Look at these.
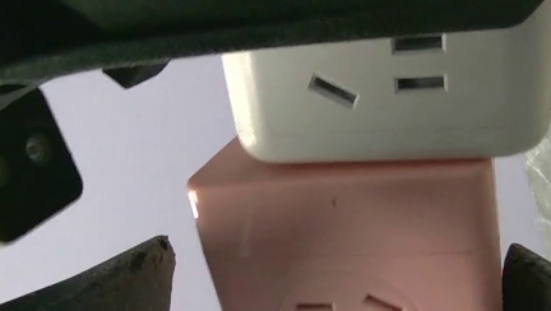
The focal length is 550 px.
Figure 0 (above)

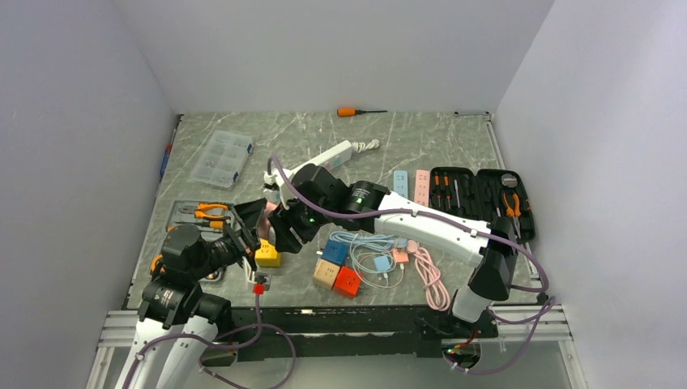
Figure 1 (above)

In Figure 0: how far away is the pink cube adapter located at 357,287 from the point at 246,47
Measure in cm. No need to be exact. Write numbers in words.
Five centimetres
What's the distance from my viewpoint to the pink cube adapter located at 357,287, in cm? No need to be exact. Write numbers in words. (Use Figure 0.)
Ten centimetres
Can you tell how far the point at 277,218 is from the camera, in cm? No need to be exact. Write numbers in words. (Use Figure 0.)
Ten centimetres
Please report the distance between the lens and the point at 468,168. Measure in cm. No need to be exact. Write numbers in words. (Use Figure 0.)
Nine centimetres
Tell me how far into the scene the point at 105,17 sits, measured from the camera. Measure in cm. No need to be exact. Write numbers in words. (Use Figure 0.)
Nine centimetres
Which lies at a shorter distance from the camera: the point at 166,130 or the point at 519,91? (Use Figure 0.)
The point at 519,91
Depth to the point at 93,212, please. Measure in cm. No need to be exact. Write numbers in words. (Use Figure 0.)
Seventy-two centimetres
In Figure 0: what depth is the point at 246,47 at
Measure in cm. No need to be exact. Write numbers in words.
Eight centimetres
